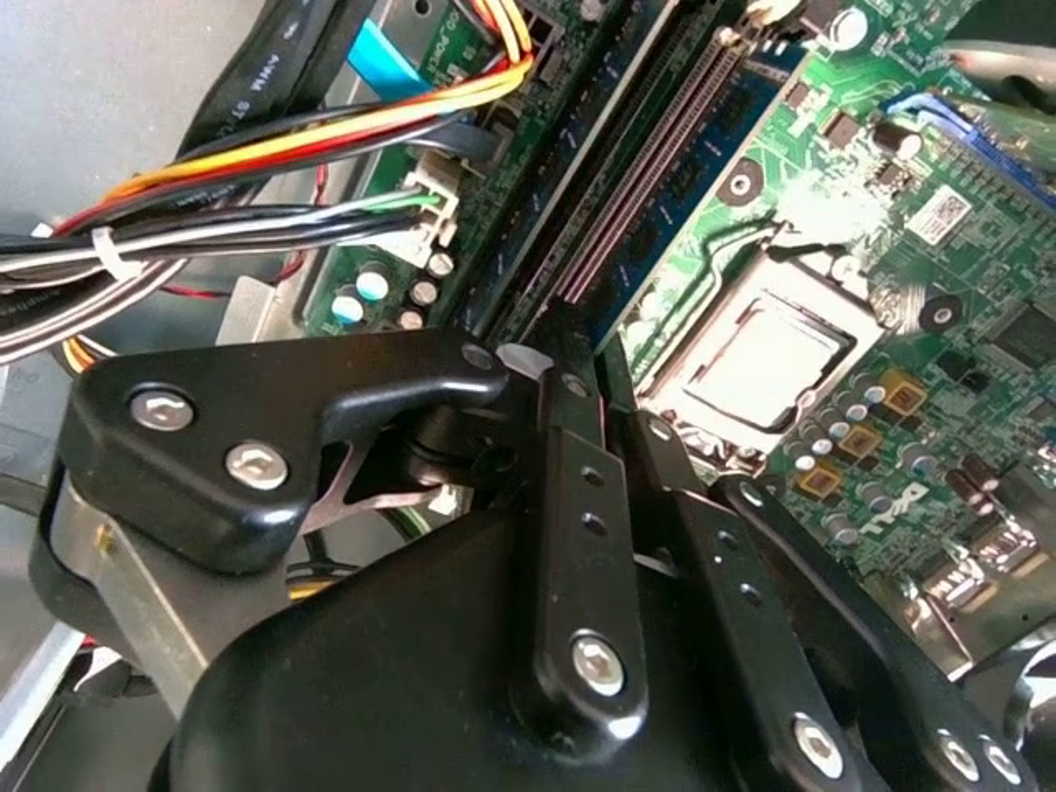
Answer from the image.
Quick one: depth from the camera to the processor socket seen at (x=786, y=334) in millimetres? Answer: About 181 mm.
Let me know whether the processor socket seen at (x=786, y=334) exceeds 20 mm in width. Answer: Yes.
